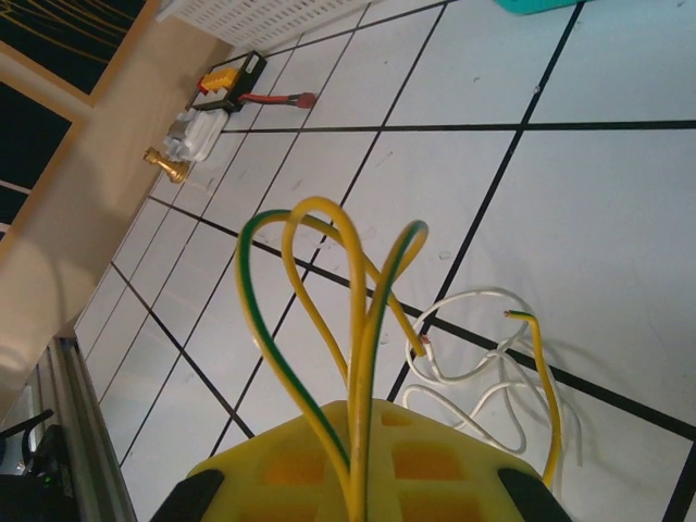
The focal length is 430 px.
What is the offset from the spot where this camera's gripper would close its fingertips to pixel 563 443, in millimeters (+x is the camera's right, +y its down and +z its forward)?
(67, 23, 44)

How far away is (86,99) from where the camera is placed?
1.881 ft

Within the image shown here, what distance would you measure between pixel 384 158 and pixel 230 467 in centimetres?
22.2

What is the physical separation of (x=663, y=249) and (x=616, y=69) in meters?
0.087

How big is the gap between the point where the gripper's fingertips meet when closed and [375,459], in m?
0.029

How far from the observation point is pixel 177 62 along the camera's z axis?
0.626 m

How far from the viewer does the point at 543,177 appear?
18.2cm

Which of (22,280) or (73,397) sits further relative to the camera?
(22,280)

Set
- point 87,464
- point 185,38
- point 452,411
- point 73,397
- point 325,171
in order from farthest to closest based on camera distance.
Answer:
point 185,38, point 73,397, point 87,464, point 325,171, point 452,411

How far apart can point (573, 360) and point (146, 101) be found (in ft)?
2.146

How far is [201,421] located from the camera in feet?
0.910

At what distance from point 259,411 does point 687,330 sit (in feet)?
0.661

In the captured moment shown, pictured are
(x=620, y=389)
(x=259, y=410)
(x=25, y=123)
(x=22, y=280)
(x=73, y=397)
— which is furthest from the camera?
(x=22, y=280)

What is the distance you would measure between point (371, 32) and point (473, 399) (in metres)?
0.297

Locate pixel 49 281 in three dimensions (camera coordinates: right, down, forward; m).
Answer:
(-0.418, 0.022, 0.596)

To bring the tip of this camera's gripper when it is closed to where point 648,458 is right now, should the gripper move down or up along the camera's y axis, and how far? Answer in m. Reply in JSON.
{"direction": "down", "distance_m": 0.021}

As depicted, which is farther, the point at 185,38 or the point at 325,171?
the point at 185,38

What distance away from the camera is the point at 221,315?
0.315 metres

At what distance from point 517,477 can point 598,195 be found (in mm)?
137

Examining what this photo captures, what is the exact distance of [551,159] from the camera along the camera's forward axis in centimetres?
18.3

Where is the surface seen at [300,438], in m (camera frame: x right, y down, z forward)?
(-0.008, 0.029, 0.073)

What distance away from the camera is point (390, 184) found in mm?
247

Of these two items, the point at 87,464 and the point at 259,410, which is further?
the point at 87,464

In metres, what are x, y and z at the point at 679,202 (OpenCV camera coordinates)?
(0.111, -0.021, 0.143)

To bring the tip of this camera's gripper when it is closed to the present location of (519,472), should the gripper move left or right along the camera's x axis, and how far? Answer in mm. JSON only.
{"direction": "right", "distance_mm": 23}

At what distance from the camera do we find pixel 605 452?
12.9 cm

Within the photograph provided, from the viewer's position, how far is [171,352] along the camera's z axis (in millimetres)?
346
